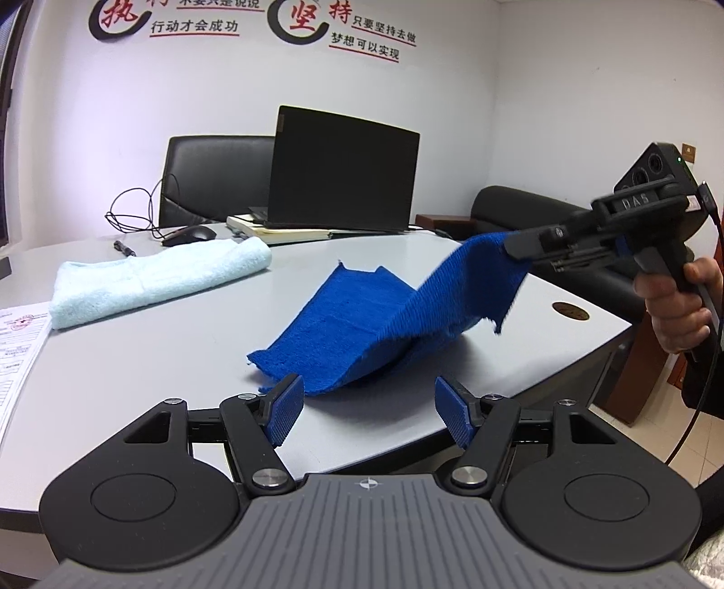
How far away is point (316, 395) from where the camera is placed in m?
0.229

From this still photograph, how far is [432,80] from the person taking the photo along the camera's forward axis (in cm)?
205.0

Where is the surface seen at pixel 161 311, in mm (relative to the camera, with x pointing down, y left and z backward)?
(14, 226, -316)

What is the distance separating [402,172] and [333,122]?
0.188m

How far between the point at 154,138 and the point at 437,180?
193.0 cm

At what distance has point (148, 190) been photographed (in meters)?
1.451

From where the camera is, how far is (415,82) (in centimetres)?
199.4

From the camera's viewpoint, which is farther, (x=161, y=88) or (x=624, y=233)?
(x=161, y=88)

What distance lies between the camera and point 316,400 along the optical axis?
22.7 centimetres

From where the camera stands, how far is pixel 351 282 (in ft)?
1.419

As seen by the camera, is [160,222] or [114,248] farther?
[160,222]

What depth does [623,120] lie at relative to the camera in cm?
153.5

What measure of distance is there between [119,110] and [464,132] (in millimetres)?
2353

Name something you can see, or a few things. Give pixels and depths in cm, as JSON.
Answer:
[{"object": "folded light-blue towel", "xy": [154, 277], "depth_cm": 34.9}, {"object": "blue towel", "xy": [362, 317], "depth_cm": 34.3}, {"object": "grey table", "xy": [136, 363], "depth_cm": 23.1}, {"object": "laptop", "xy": [344, 177], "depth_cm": 62.3}]

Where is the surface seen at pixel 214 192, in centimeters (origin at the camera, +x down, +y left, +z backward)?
(-33.4, 49.7, -95.7)

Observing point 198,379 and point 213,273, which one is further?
point 213,273

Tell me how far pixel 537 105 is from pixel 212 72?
2240mm

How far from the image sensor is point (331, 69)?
1.696 meters
